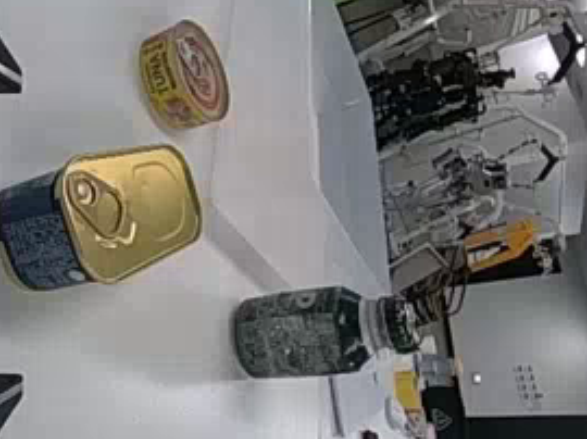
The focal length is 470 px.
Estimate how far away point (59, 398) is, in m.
0.22
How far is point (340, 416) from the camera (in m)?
0.87
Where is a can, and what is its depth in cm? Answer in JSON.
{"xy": [98, 218], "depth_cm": 19.9}
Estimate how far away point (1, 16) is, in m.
0.23
